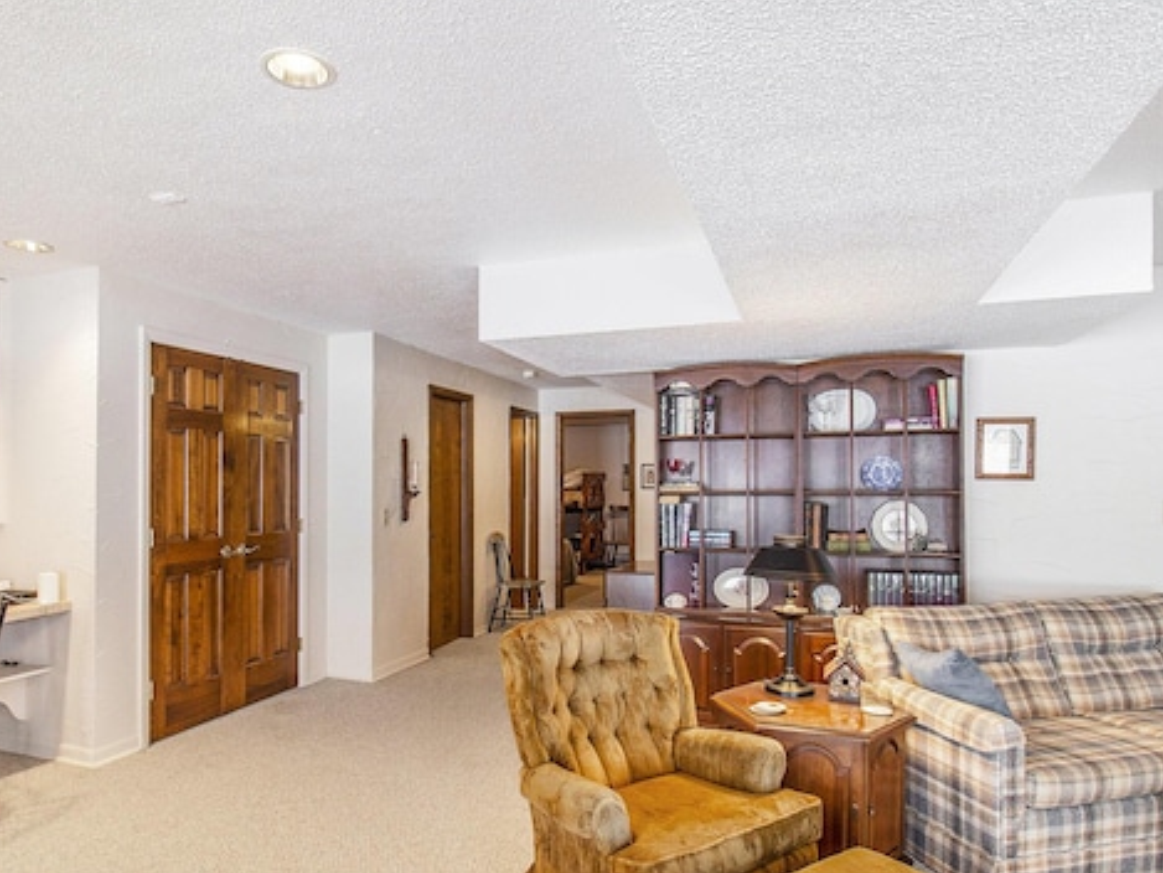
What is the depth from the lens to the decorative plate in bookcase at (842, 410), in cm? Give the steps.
Opposite edges: (806, 411), (878, 409)
Physical size parallel to the image plane ≈ 39.9 cm
Size in the image = sqrt((878 - 806)^2 + (411 - 409)^2) = 72 px
Focal length ≈ 820 px
Distance = focal length * physical size / size in the image = 820 * 39.9 / 72 = 454.4 cm
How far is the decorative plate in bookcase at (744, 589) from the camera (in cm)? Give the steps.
Opposite edges: (713, 589), (769, 589)
Physical size parallel to the image plane ≈ 32.4 cm
Size in the image = 769 - 713 = 56 px
Distance = focal length * physical size / size in the image = 820 * 32.4 / 56 = 474.4 cm
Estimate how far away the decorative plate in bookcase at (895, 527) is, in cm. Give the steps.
Opposite edges: (868, 527), (929, 527)
Physical size parallel to the image plane ≈ 33.2 cm
Size in the image = 929 - 868 = 61 px
Distance = focal length * physical size / size in the image = 820 * 33.2 / 61 = 446.3 cm
